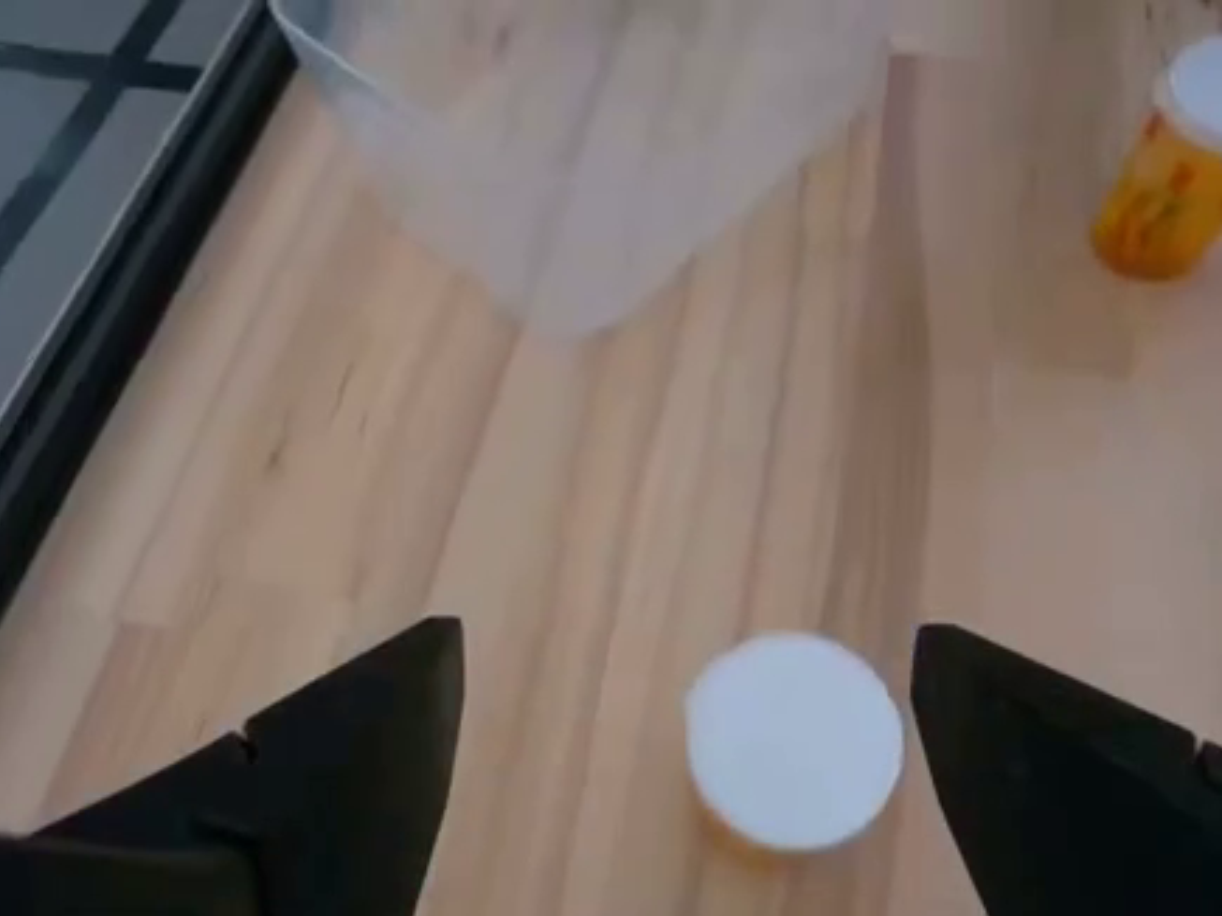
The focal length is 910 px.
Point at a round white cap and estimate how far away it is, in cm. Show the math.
Location: (796, 729)
Edges: (795, 633), (795, 849)
Span in the image = 849 - 633 = 216 px
Physical span ~ 4.4 cm
Depth = focal length * physical span / span in the image = 910 * 4.4 / 216 = 18.5 cm
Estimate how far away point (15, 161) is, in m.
1.503
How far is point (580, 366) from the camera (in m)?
0.310
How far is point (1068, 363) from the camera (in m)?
0.303
